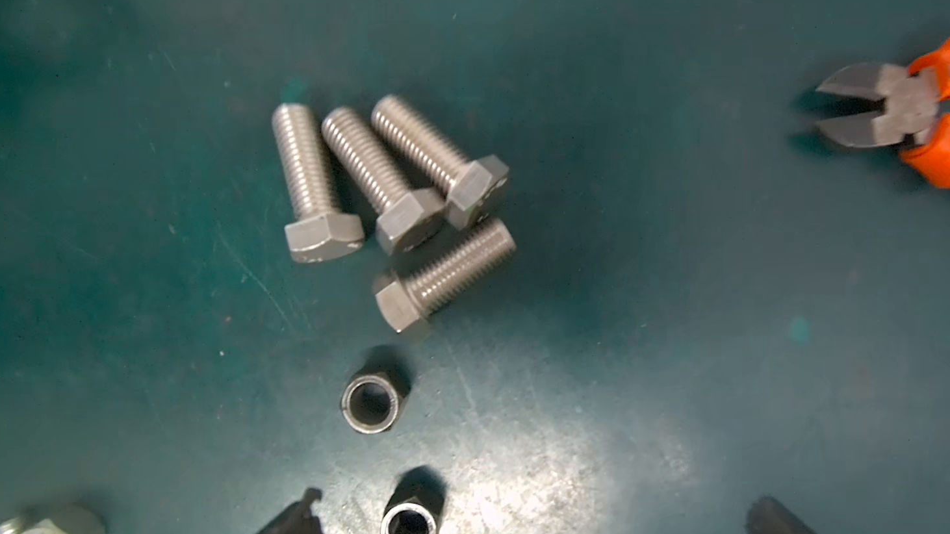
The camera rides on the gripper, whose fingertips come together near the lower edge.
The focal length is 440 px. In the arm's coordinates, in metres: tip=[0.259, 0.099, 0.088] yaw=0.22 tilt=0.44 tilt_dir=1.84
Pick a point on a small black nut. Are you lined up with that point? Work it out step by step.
Small black nut: pixel (409, 527)
Going straight down, the gripper lands at: (532, 406)
Error right in the picture: about -0.048 m
Error up in the picture: about -0.044 m
Picture right, in the arm's axes = (cos(yaw), sin(yaw)) = (cos(0.22), sin(0.22)) = (0.976, 0.218)
Picture up, in the arm's axes = (-sin(yaw), cos(yaw)) = (-0.218, 0.976)
Move = error right * picture right + error up * picture up = -0.048 * (0.976, 0.218) + (-0.044) * (-0.218, 0.976) = (-0.037, -0.053) m
Goal = tip + move = (0.259, 0.099) + (-0.037, -0.053) = (0.222, 0.046) m
Length of the move = sqrt((-0.037)^2 + (-0.053)^2) = 0.065 m
Lined up (within 0.02 m)? 0.065 >= 0.02, so no
